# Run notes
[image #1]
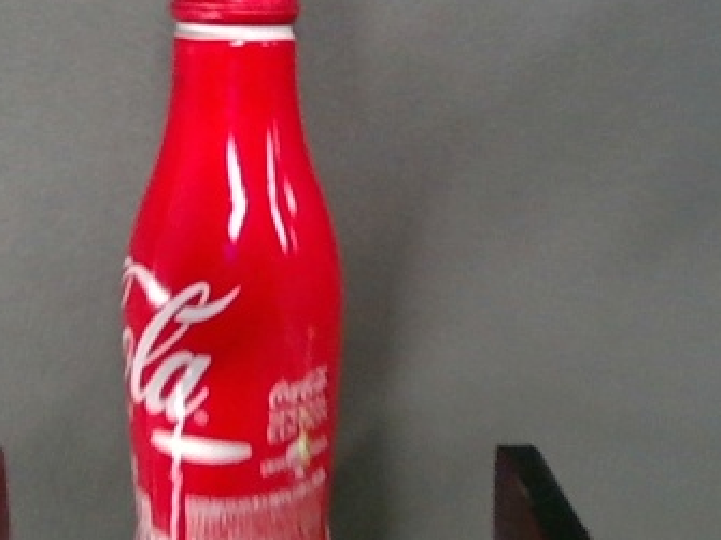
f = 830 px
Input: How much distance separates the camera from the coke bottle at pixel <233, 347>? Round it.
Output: approx. 6 in
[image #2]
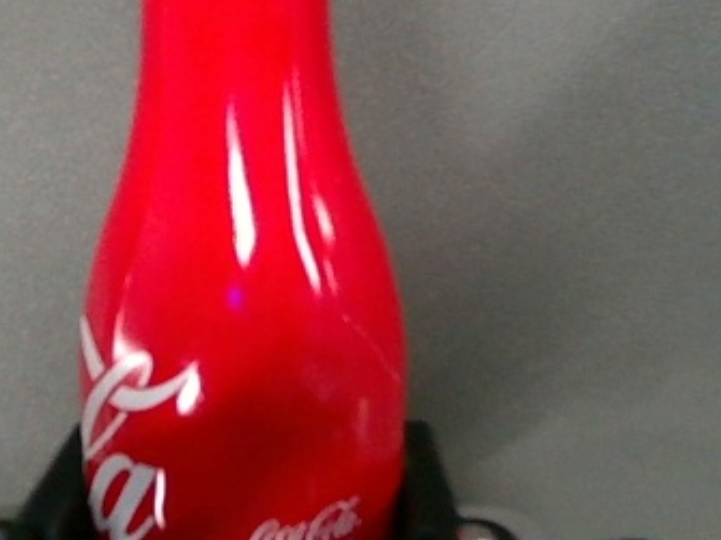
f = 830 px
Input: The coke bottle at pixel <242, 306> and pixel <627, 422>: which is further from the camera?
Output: pixel <627, 422>
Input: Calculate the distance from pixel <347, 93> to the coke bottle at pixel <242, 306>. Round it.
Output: approx. 2 in
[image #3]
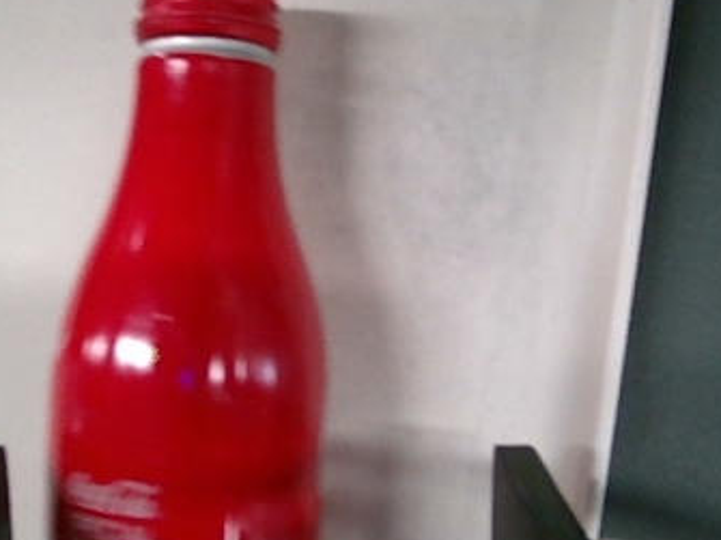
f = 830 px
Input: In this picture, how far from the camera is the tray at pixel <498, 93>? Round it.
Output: approx. 7 in
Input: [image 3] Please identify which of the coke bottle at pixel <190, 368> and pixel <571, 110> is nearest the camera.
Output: the coke bottle at pixel <190, 368>
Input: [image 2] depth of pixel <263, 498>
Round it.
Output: approx. 5 in
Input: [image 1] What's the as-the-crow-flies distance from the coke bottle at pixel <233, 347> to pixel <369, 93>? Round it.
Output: approx. 3 in
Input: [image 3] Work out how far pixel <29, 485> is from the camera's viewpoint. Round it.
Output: approx. 8 in
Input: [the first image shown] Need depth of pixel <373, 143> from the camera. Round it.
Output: approx. 9 in
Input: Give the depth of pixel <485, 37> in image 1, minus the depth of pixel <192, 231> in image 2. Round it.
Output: 4 in
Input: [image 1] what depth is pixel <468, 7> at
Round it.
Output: approx. 8 in
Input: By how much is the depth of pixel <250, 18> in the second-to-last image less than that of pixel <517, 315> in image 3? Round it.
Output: 3 in
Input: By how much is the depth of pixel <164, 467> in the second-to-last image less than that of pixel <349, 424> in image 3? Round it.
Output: 3 in
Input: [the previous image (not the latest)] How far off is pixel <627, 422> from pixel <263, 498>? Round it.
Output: approx. 3 in
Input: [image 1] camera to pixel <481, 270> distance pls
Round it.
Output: approx. 9 in
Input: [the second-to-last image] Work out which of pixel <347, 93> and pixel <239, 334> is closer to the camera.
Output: pixel <239, 334>
